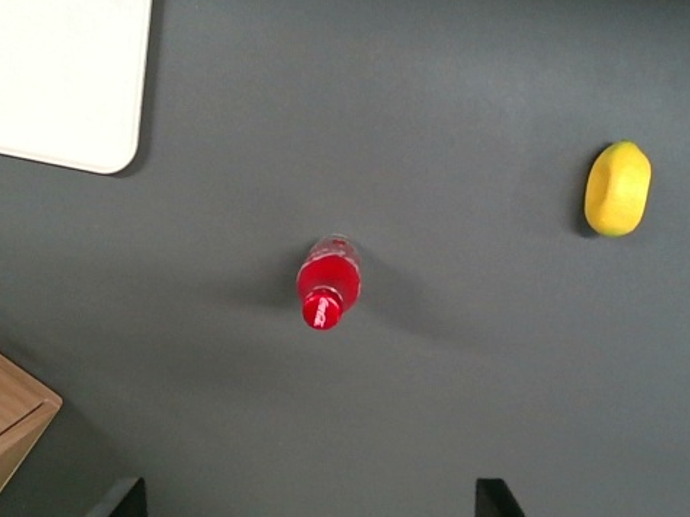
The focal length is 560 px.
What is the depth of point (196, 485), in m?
0.65
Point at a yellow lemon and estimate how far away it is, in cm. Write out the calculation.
Location: (621, 170)
Endpoints: (608, 234), (627, 141)
Size in the image = sqrt((627 - 608)^2 + (234 - 141)^2) = 95 px
Real size: about 8.5 cm
Distance from the camera = focal length * real size / size in the image = 560 * 8.5 / 95 = 50.1 cm
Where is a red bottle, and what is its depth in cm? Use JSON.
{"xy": [330, 272], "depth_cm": 43.8}
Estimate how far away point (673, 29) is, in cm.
51.0
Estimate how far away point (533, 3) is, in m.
0.51
